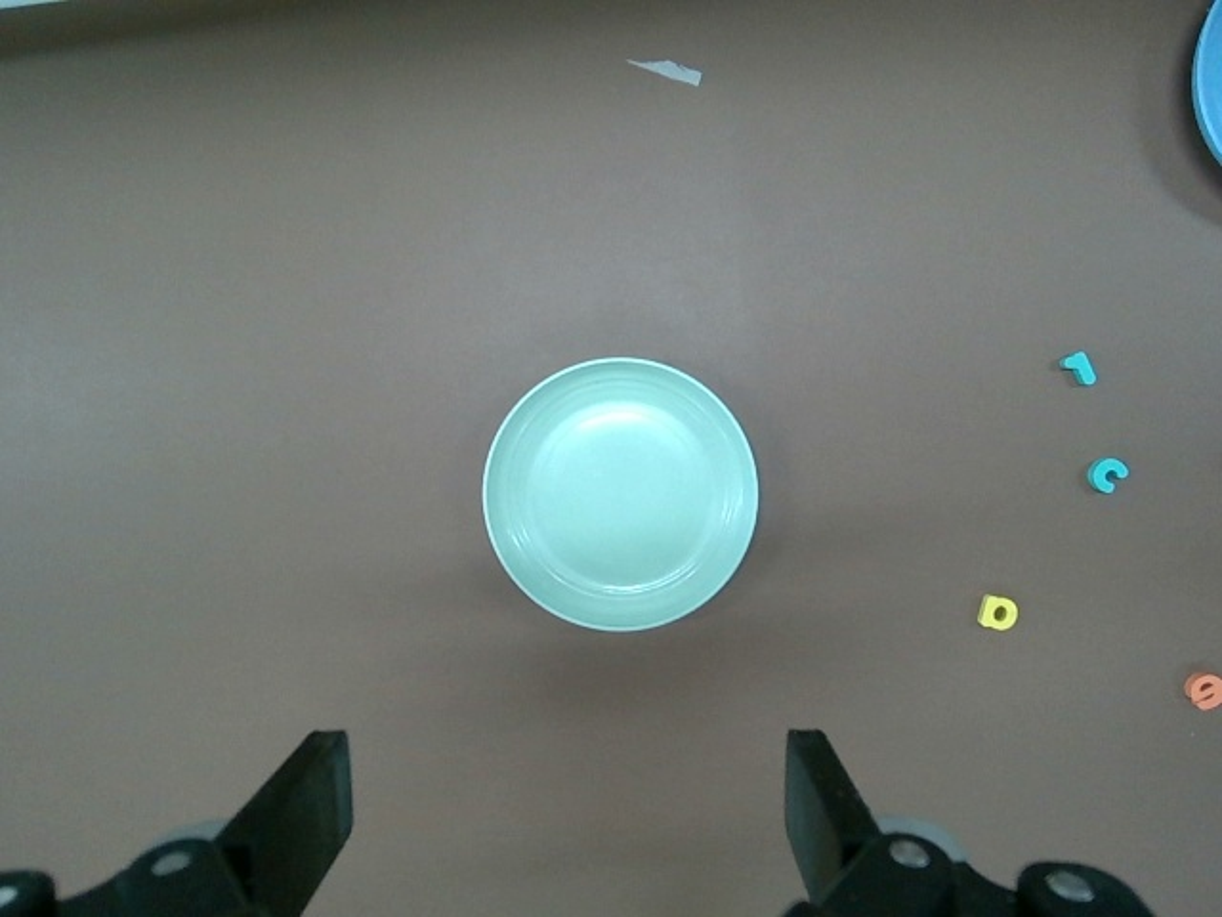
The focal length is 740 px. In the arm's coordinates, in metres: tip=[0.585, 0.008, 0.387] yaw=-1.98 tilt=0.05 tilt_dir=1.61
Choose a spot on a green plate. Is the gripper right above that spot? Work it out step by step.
Green plate: at (621, 486)
Going straight down, the gripper lands at: (626, 494)
Error right in the image ≈ -0.004 m
Error up in the image ≈ 0.006 m
Image right, in the arm's axes = (cos(yaw), sin(yaw)) = (cos(-1.98), sin(-1.98)) = (-0.398, -0.917)
Image up, in the arm's axes = (-sin(yaw), cos(yaw)) = (0.917, -0.398)
Move = error right × image right + error up × image up = -0.004 × (-0.398, -0.917) + 0.006 × (0.917, -0.398) = (0.007, 0.001) m
Goal = tip + move = (0.585, 0.008) + (0.007, 0.001) = (0.592, 0.009) m
Length of the move = √(0.007² + 0.001²) = 0.007 m
Lined up (within 0.02 m)? 0.007 < 0.02, so yes
